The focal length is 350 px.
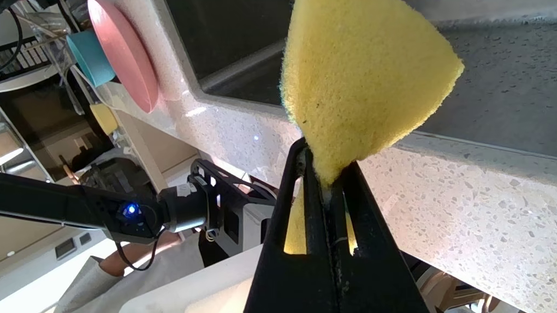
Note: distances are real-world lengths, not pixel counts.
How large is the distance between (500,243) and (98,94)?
4.620 feet

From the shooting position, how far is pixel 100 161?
1.494m

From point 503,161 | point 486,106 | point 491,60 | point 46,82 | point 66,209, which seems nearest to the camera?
point 503,161

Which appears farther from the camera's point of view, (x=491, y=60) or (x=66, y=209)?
(x=66, y=209)

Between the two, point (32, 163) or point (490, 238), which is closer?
point (490, 238)

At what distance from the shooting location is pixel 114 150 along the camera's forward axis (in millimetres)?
1539

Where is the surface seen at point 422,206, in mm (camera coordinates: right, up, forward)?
(99, -34, 239)

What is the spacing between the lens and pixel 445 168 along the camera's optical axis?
0.207 meters

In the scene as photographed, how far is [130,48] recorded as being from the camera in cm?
56.2

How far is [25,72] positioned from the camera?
4.195ft

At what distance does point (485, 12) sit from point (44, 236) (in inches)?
188.85

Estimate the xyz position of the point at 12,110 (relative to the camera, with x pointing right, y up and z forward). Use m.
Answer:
(-0.992, 0.169, 1.326)

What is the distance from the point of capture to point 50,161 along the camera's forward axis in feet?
4.763

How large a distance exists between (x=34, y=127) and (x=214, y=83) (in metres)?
1.221

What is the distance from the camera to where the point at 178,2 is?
1.552 feet

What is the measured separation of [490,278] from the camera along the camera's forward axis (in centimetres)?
22.1

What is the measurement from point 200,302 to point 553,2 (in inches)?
17.46

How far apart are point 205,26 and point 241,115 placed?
0.556 feet

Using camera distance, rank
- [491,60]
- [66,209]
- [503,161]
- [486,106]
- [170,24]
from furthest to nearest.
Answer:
1. [66,209]
2. [170,24]
3. [491,60]
4. [486,106]
5. [503,161]

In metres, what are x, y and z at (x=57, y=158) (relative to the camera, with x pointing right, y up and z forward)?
(-0.911, -0.011, 1.464)

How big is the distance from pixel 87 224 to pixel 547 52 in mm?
635

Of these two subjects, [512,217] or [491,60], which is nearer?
[512,217]

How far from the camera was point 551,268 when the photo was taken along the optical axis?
181 mm
